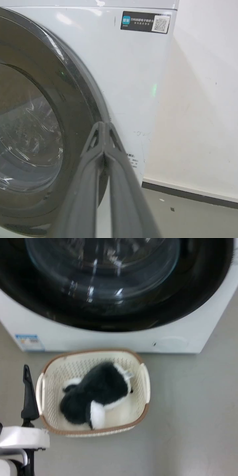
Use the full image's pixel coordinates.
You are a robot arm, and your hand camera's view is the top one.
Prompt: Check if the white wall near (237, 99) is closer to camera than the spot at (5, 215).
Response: no

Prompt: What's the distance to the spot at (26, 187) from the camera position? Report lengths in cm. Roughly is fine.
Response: about 37 centimetres

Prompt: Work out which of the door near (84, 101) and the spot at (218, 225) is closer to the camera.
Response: the door near (84, 101)

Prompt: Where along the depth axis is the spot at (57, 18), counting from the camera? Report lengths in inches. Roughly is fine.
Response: about 9 inches

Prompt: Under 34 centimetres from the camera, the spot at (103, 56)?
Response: yes

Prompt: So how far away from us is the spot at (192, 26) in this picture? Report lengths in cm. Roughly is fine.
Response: about 64 centimetres

